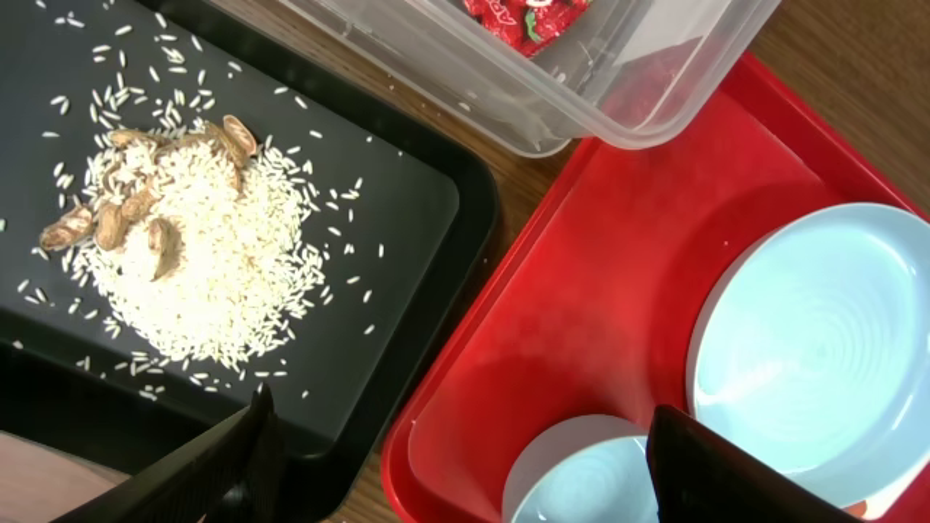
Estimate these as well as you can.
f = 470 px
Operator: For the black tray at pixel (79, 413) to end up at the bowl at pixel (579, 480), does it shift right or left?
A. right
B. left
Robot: A.
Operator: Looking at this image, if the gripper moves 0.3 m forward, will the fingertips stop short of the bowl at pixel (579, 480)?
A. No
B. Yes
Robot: A.
